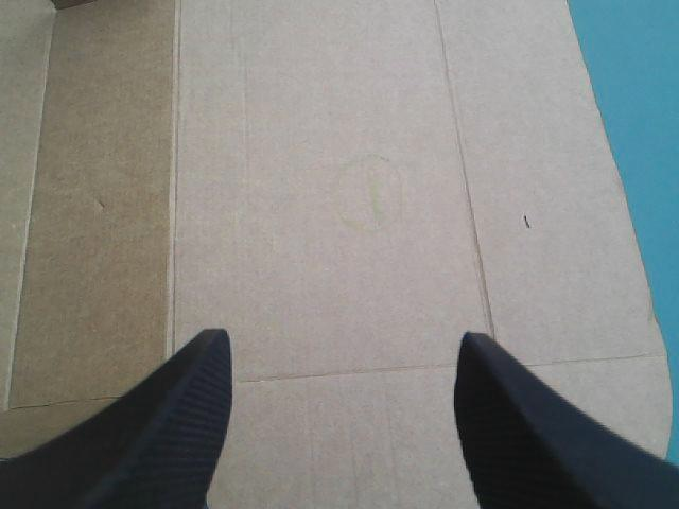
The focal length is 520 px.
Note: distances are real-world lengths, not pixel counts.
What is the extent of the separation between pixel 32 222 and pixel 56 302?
0.059 m

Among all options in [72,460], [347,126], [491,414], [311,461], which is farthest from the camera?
[347,126]

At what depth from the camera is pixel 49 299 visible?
31.2cm

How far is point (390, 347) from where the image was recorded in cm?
30.5

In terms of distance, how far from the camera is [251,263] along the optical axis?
1.051 ft

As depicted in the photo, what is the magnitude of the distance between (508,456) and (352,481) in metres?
0.212

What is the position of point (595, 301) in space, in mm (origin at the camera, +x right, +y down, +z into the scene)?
(154, 43, 317)

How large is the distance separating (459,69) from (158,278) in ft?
0.809

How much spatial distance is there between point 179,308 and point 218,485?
0.098 meters

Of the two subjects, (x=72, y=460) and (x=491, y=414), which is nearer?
(x=72, y=460)

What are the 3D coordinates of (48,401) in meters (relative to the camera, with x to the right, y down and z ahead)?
(-0.160, 0.095, 0.292)

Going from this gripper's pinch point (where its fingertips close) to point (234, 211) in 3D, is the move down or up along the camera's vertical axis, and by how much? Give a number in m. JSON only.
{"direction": "up", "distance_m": 0.044}

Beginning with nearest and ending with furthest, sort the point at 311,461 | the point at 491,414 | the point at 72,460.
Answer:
the point at 72,460 → the point at 491,414 → the point at 311,461

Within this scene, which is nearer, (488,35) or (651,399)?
(651,399)

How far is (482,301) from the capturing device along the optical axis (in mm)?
316

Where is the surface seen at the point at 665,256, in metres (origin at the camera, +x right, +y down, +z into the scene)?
(0.202, 0.016, 0.327)

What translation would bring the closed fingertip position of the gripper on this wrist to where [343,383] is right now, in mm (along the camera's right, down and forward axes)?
(1, 55, 174)

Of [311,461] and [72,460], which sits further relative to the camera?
[311,461]

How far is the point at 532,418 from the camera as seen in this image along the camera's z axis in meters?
0.084

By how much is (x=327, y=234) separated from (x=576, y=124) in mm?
186

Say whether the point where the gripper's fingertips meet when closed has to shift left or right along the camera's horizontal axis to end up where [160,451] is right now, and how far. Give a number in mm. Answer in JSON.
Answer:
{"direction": "left", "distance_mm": 28}

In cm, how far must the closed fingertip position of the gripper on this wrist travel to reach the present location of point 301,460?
18.5

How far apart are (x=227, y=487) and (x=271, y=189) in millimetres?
173

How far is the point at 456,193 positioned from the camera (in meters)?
0.340

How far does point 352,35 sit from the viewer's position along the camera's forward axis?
38.0 centimetres

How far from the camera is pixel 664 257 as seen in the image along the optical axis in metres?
0.327

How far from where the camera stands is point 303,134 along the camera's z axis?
353 mm
